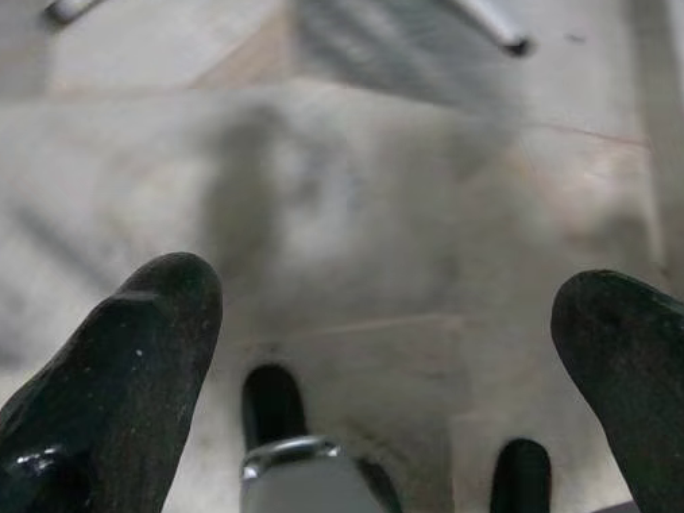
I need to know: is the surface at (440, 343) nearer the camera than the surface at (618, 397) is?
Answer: no
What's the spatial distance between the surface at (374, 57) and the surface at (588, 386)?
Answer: 687mm
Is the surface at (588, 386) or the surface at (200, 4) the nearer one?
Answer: the surface at (588, 386)
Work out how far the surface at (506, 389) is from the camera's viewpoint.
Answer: 679mm
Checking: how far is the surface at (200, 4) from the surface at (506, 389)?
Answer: 621mm
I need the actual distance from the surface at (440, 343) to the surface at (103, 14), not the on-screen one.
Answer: 591mm
